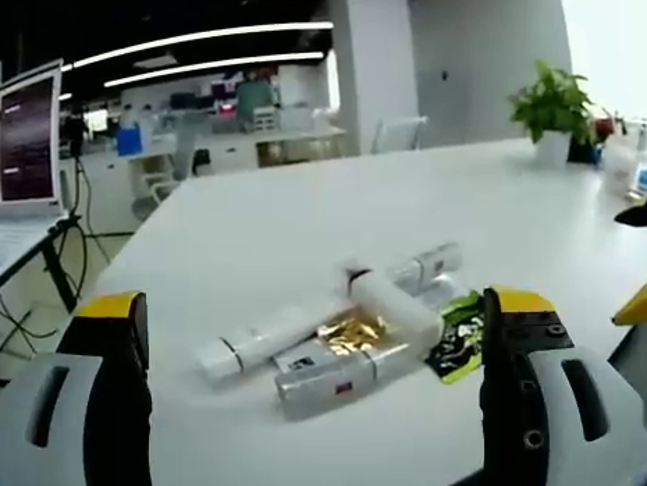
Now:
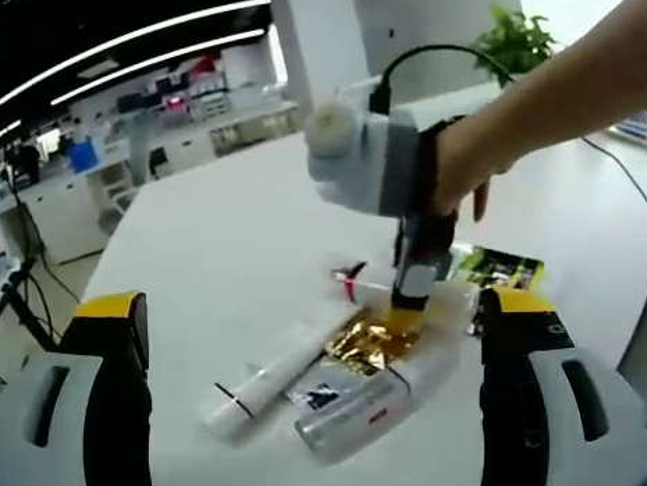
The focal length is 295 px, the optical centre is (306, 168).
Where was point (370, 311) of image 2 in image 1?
[362, 309]
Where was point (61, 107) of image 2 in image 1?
[114, 91]
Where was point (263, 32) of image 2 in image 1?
[322, 56]
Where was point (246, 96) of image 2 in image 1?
[297, 116]
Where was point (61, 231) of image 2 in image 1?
[93, 206]
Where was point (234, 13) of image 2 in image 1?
[296, 32]
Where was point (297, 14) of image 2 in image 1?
[356, 43]
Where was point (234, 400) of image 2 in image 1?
[234, 354]
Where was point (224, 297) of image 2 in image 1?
[243, 280]
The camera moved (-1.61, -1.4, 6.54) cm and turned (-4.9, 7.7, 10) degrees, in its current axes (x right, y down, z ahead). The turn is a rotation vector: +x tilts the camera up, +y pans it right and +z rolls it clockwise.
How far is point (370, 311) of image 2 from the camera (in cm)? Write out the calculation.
Match in image 1: (362, 309)
Lens distortion: too large to triangulate
Depth ≈ 25.6 cm
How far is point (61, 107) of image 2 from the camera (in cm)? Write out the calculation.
Match in image 1: (114, 91)
Lens distortion: too large to triangulate
Depth ≈ 398.3 cm
